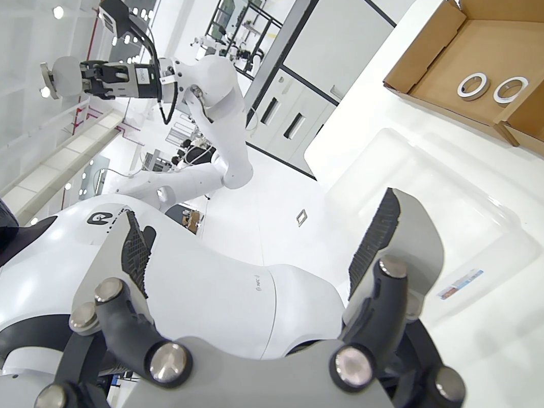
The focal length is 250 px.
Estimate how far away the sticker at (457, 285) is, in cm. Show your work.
Actual span ≈ 6.9 cm
Edge pixels: (440, 297), (480, 269)
Span in the image = sqrt((480 - 440)^2 + (297 - 269)^2) = 49 px
Distance = focal length * actual span / span in the image = 250 * 6.9 / 49 = 35.2 cm
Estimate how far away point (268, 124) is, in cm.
101.2
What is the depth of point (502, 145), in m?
0.348
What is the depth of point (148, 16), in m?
4.349
